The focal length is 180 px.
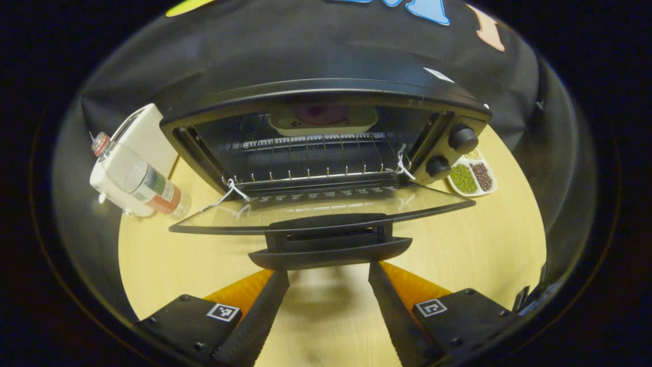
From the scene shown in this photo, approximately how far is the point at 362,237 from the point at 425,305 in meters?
0.07

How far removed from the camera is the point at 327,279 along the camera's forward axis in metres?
0.20

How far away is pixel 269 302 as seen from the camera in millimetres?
89

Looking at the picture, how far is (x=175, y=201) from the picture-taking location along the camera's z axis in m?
0.23

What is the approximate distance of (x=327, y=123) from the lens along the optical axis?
26.3cm

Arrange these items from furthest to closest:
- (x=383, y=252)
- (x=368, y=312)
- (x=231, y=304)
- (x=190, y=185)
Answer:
(x=190, y=185) → (x=368, y=312) → (x=383, y=252) → (x=231, y=304)

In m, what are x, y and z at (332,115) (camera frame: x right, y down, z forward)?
(0.011, -0.121, 0.269)

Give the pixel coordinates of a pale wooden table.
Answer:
(481, 243)

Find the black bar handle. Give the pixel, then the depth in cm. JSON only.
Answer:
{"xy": [332, 254], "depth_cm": 10.3}

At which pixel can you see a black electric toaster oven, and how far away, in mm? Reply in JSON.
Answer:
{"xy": [323, 130], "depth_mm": 261}

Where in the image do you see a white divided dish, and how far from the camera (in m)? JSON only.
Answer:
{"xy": [476, 173], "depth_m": 0.283}

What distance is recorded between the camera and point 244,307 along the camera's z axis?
7.3cm

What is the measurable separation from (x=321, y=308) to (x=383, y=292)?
0.14 m

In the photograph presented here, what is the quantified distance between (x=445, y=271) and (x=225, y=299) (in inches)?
11.08

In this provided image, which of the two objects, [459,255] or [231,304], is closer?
[231,304]

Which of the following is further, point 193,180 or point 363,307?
point 193,180

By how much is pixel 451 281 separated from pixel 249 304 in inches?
11.01

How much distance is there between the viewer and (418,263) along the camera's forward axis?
0.21 metres

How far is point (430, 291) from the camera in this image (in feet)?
0.26

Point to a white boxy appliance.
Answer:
[145, 135]

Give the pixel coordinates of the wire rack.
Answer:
(311, 159)

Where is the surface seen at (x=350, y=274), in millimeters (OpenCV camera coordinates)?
(32, 133, 207)

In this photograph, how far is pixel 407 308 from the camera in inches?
2.72
